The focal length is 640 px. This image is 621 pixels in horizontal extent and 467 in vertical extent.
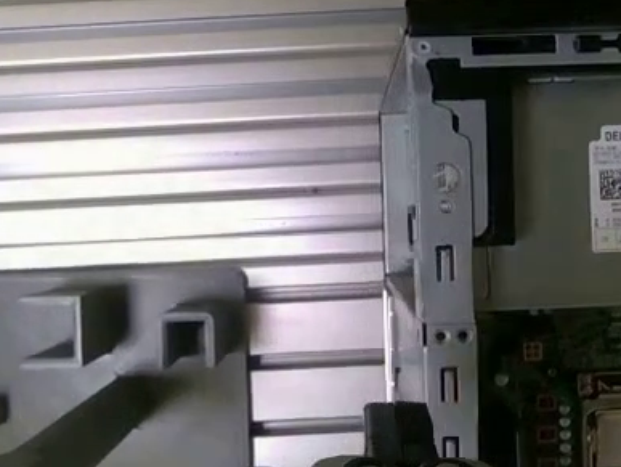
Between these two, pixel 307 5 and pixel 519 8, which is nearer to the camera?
pixel 519 8

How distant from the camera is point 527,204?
8.21 inches

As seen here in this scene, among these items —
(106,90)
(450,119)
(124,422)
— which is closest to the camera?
(450,119)

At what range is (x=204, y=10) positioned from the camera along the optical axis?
1.208 feet

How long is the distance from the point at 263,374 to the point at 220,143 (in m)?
0.14

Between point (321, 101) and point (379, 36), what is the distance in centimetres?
5.0

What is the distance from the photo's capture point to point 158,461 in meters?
0.37

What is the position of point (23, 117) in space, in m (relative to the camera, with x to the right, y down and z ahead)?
(-0.168, -0.068, 0.378)

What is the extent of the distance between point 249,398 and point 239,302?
5.7cm

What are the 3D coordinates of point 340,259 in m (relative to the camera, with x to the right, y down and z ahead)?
(0.018, 0.015, 0.368)

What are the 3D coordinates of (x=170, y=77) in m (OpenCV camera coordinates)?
(-0.080, -0.090, 0.371)

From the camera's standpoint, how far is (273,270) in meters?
0.37

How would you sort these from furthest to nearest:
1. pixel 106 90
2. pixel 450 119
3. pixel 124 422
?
pixel 106 90 → pixel 124 422 → pixel 450 119

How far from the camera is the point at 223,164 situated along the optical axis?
371 millimetres

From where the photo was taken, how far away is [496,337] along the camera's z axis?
35.0 centimetres

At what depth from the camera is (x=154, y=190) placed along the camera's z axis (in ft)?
1.23

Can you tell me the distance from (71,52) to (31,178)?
0.254 ft

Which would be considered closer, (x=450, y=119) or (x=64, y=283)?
(x=450, y=119)

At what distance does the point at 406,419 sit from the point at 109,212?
0.27 meters

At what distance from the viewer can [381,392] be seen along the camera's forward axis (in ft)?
1.21

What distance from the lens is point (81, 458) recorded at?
0.29 metres

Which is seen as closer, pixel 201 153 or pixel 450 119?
pixel 450 119

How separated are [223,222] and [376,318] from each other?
0.343 feet
